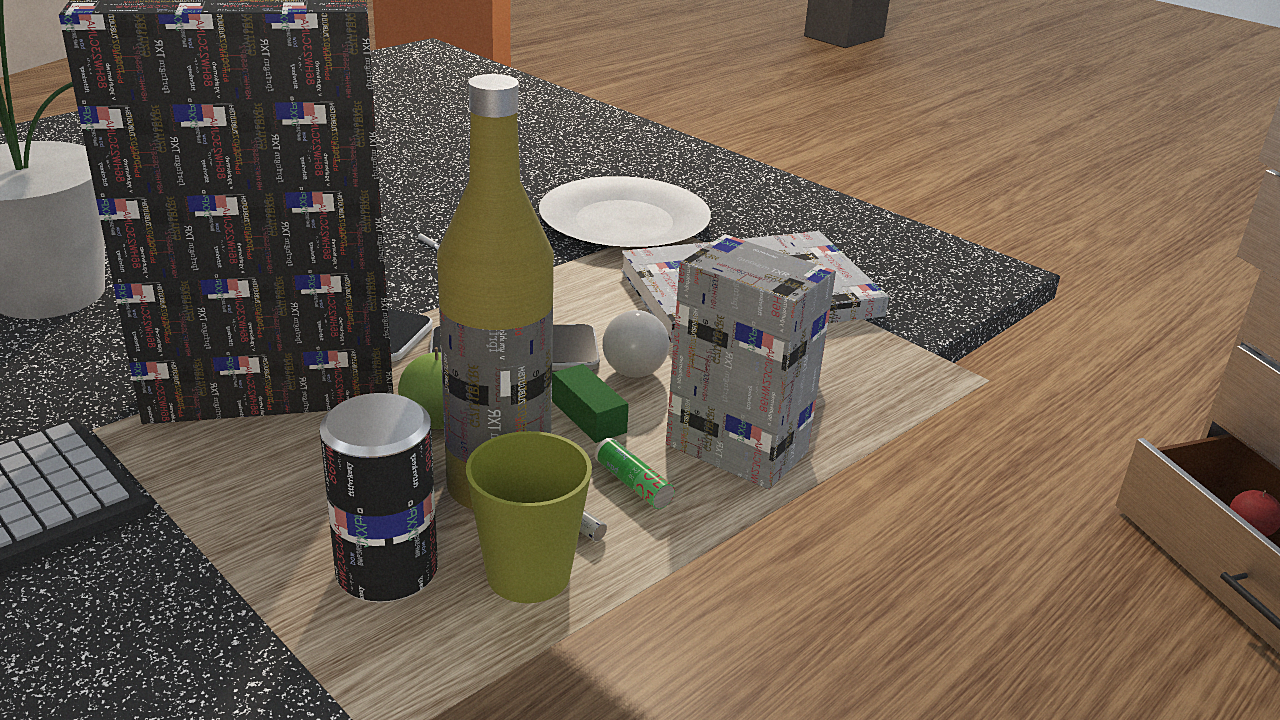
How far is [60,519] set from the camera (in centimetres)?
77.7

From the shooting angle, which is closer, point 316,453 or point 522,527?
point 522,527

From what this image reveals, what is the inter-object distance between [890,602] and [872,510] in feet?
0.684

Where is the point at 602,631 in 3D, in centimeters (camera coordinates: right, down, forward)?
(-5.0, 36.6, 157.8)

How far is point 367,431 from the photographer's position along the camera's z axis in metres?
0.699

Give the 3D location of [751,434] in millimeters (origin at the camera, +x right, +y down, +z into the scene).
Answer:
(82, 55, 859)

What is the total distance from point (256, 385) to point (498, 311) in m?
0.263

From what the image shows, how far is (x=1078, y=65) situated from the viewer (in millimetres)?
4010

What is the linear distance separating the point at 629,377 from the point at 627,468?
0.156m

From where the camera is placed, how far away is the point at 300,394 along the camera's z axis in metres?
0.916

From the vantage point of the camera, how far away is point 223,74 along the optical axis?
77.9 cm

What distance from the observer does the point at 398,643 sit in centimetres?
71.9

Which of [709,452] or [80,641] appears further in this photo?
[709,452]

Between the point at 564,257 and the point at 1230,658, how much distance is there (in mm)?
1096

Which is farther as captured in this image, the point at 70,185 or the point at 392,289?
the point at 392,289

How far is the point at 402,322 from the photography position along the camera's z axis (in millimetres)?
1040

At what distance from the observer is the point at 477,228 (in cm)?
73.2

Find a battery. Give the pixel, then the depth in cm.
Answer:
[634, 473], 85.0 cm

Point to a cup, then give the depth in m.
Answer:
[528, 531], 0.713 m
